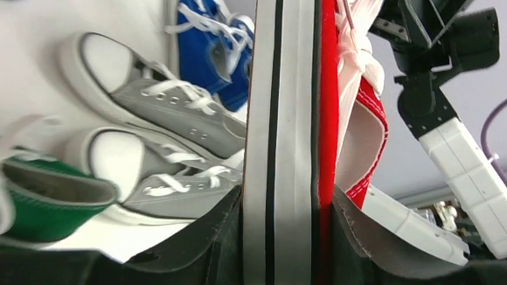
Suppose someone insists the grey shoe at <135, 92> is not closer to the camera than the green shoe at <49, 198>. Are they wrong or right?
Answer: Right
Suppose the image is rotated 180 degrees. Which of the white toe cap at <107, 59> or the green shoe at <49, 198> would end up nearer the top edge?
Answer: The green shoe
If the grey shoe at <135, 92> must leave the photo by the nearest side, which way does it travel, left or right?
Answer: Left
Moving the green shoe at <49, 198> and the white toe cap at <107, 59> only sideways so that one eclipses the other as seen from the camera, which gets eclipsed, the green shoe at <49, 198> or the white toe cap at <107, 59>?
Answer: The white toe cap
